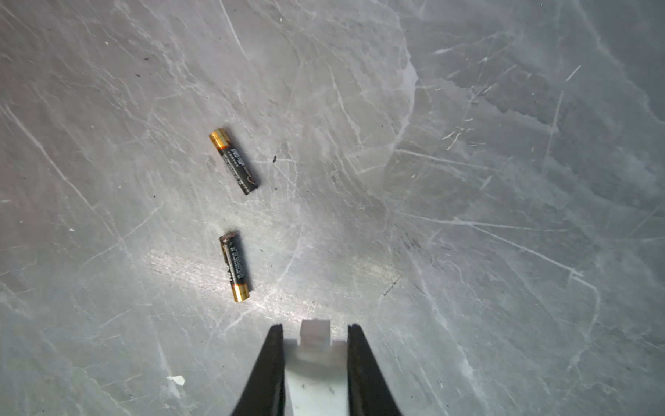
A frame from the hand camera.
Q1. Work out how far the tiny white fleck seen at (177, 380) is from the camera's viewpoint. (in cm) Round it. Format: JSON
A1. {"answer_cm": 19}

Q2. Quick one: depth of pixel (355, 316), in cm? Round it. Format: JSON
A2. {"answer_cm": 18}

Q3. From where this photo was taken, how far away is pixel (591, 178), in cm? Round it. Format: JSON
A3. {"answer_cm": 17}

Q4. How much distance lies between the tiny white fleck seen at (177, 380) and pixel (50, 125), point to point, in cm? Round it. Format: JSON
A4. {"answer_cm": 19}

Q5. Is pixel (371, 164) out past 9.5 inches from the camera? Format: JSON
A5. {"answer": false}

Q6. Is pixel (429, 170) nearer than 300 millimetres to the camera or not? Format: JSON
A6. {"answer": true}

